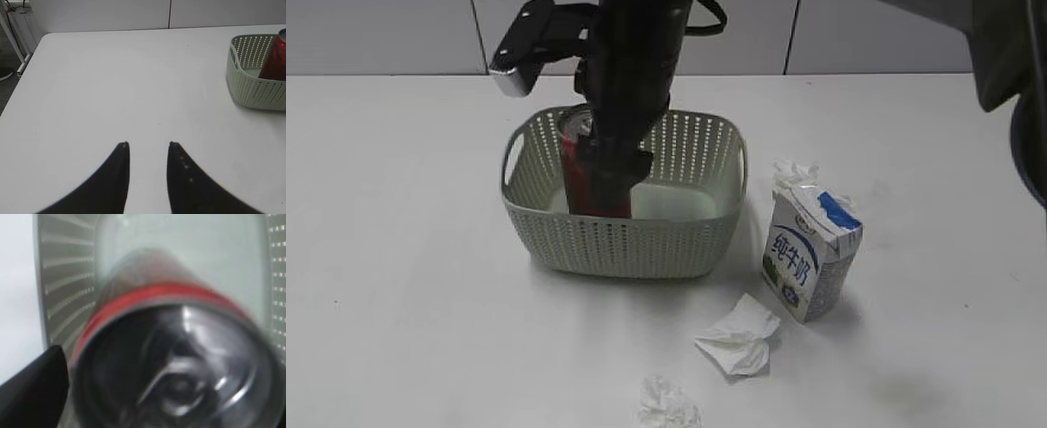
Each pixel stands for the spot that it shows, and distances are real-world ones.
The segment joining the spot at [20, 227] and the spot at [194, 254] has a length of 12.2 cm.
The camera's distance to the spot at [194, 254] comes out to 20.1 cm.
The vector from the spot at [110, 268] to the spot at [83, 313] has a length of 3.8 cm.
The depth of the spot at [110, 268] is 20.5 cm.
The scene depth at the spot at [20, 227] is 20.3 cm.
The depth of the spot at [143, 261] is 20.3 cm.
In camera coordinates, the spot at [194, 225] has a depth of 19.6 cm.
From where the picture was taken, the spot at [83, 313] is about 19.3 cm away.
